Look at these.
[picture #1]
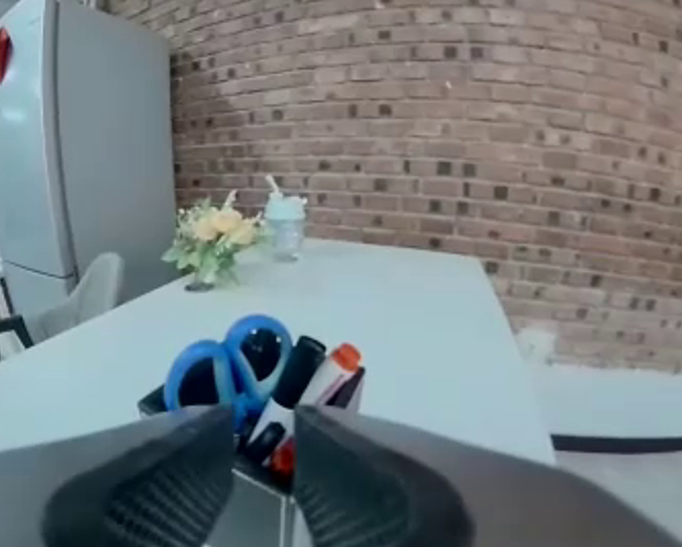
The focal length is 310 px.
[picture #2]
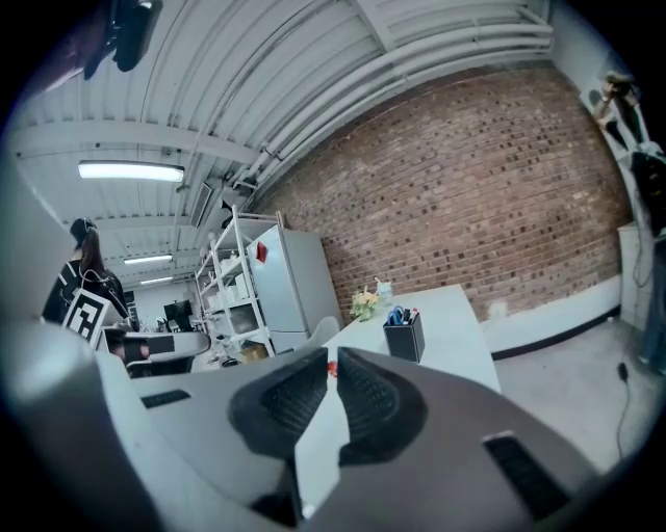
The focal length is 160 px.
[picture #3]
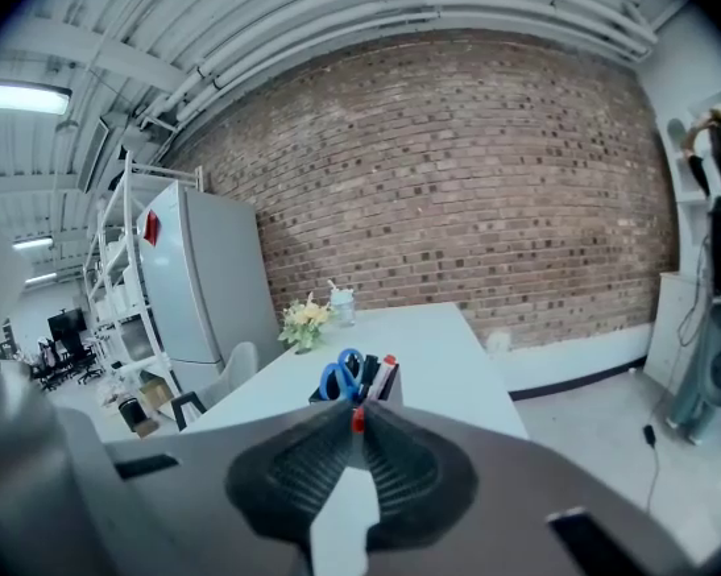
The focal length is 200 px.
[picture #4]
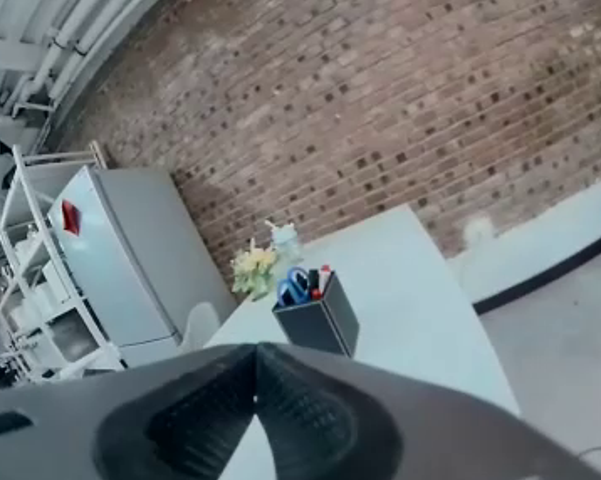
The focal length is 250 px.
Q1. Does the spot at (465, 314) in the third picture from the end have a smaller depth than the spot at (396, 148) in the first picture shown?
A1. Yep

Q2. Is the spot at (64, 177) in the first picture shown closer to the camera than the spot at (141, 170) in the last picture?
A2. Yep

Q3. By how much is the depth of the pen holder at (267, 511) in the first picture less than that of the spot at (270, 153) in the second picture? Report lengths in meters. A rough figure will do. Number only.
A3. 1.32

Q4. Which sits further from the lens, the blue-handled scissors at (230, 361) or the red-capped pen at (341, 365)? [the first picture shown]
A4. red-capped pen

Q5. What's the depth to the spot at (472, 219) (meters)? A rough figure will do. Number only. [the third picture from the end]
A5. 0.92

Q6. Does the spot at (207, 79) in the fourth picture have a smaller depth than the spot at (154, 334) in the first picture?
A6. Nope

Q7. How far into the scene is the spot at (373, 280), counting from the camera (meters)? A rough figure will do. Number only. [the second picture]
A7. 1.43

